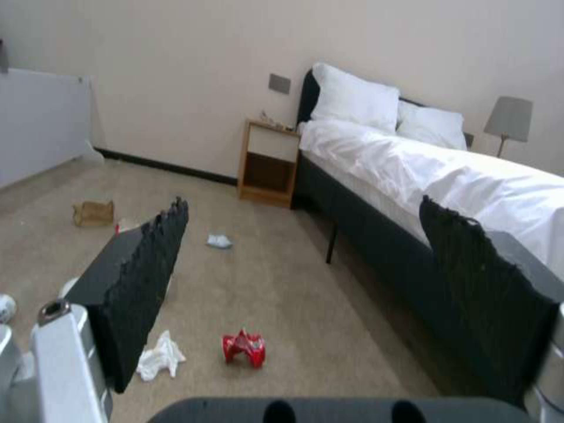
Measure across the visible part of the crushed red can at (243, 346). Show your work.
Physical size ≈ 12.1 cm
Edges: (222, 343), (265, 350)
Size in the image = √((265 − 222)² + (350 − 343)²) = 44 px
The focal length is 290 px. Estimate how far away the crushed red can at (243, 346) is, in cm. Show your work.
Depth = focal length × physical size / size in the image = 290 × 12.1 / 44 = 79.8 cm
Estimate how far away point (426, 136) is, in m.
2.35
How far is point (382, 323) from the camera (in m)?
1.17
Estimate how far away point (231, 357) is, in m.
0.80
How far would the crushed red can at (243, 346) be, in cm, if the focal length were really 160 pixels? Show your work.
Depth = focal length × physical size / size in the image = 160 × 12.1 / 44 = 44.0 cm
